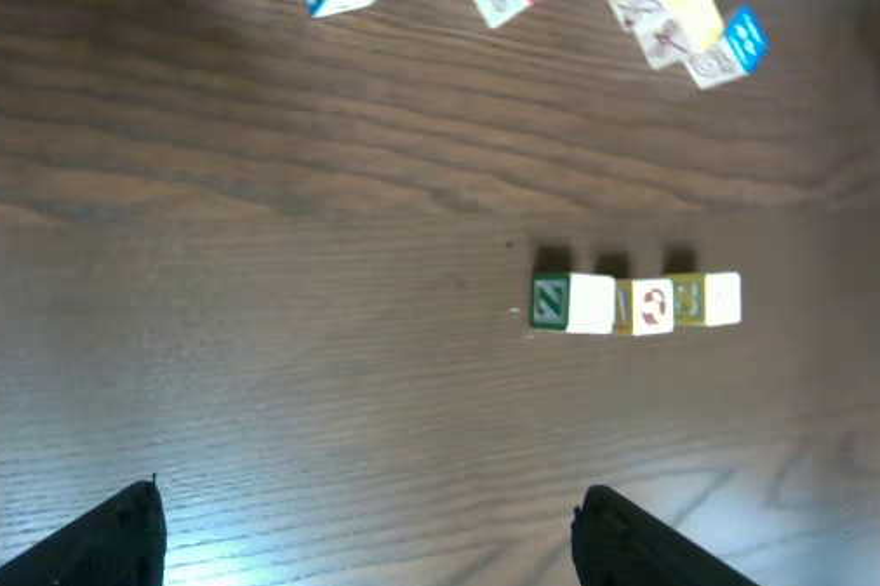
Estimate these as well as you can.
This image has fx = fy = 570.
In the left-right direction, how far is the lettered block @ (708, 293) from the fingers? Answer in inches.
Probably 8 inches to the right.

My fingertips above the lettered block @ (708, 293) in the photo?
No.

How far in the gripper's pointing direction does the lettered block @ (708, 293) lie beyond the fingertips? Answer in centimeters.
About 23 centimeters along the axis.

